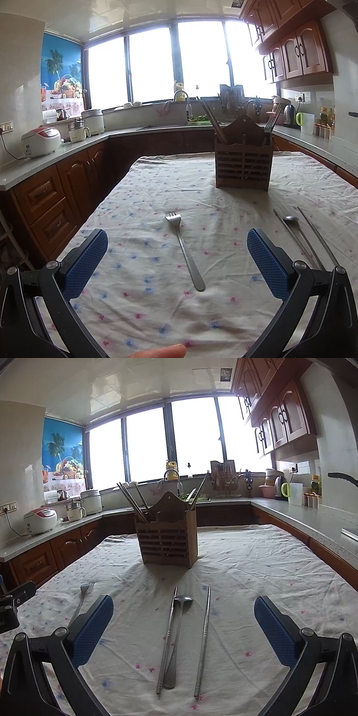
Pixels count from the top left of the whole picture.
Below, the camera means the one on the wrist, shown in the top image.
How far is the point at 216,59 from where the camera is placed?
1.737 metres

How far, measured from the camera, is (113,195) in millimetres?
436

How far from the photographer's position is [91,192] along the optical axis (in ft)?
4.060

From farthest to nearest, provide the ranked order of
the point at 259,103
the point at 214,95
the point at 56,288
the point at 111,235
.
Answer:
the point at 214,95
the point at 259,103
the point at 111,235
the point at 56,288

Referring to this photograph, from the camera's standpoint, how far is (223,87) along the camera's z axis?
5.330ft

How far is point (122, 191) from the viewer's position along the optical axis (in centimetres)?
44.8

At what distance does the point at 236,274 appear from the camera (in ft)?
0.636

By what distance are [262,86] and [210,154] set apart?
1.803m

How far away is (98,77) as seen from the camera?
193.7 cm

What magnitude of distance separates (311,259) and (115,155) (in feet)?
5.396

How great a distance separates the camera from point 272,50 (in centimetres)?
119.0

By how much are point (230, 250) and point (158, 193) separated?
9.73 inches

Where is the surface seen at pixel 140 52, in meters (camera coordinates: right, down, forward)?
(-0.504, -1.703, 1.792)

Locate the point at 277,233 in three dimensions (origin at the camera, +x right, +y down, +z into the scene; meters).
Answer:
(0.174, 0.096, 0.252)

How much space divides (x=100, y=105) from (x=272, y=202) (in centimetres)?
247.7

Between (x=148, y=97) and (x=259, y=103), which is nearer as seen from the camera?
(x=259, y=103)

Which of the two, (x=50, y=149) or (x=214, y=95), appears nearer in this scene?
(x=50, y=149)
